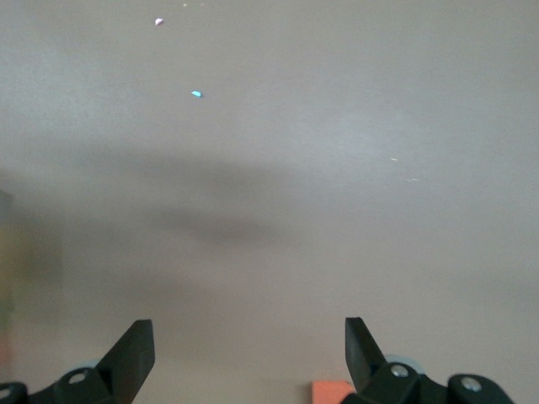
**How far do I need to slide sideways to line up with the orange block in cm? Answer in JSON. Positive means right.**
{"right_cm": 10.0}

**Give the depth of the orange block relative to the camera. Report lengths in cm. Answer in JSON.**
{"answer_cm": 48.8}

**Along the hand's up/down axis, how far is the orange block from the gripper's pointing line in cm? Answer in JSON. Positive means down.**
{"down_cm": 26.1}

